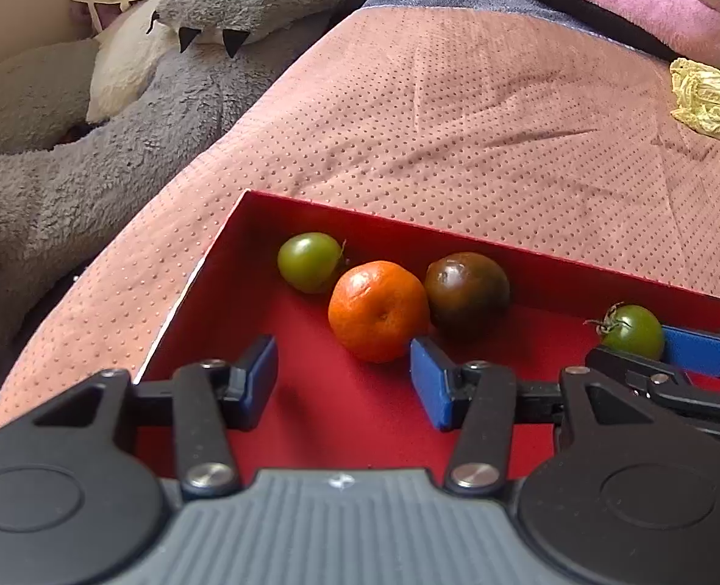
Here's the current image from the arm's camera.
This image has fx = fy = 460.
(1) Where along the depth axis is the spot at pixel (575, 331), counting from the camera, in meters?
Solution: 0.204 meters.
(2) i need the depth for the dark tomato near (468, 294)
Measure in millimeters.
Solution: 175 millimeters.
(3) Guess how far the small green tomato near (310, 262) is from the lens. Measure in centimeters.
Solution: 18.8 centimeters.
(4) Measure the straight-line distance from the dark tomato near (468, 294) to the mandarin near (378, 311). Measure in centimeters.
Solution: 3.7 centimeters.
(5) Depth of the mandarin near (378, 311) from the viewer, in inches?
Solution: 6.6 inches.
